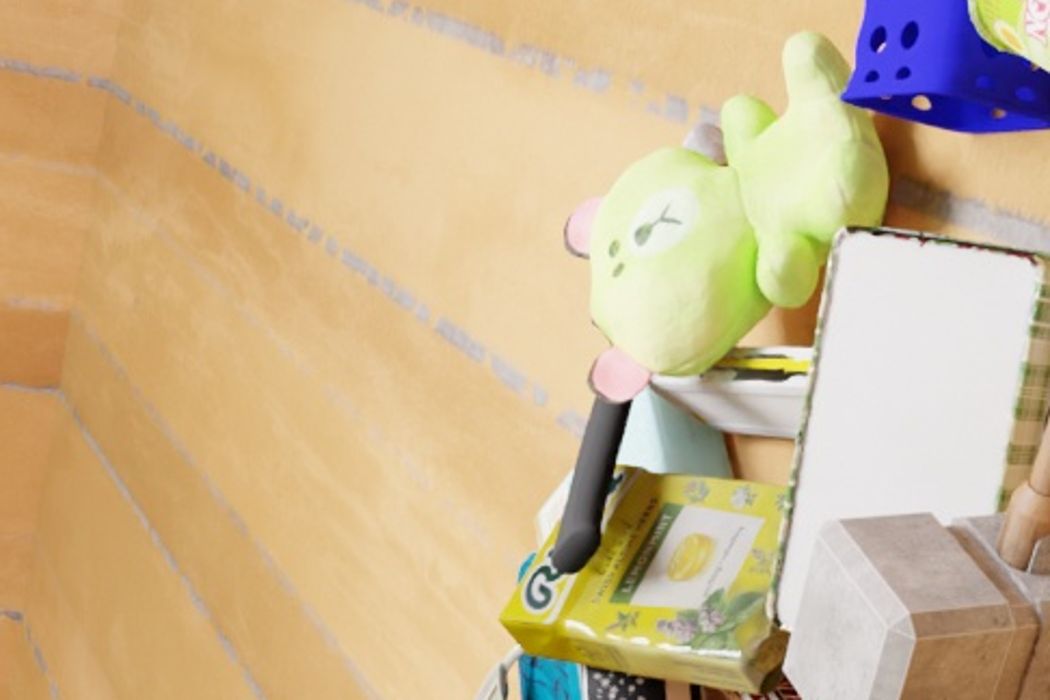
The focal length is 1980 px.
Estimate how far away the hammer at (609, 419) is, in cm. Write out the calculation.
Opposite edges: (723, 134), (560, 556)
Real span across the line of sight: about 26.8 cm
Span in pixels = sqrt((723 - 560)^2 + (556 - 134)^2) = 452 px
Distance from the camera = focal length * real span / span in pixels = 1980 * 26.8 / 452 = 117.4 cm
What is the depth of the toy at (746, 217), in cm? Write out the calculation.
Opposite edges: (589, 384), (883, 146)
Real span across the line of sight: about 20.7 cm
Span in pixels = sqrt((883 - 589)^2 + (384 - 146)^2) = 378 px
Distance from the camera = focal length * real span / span in pixels = 1980 * 20.7 / 378 = 108.4 cm
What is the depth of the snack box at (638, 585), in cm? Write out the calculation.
Opposite edges: (500, 620), (775, 620)
Real span across the line of sight: about 15.3 cm
Span in pixels = 775 - 500 = 275 px
Distance from the camera = focal length * real span / span in pixels = 1980 * 15.3 / 275 = 110.2 cm
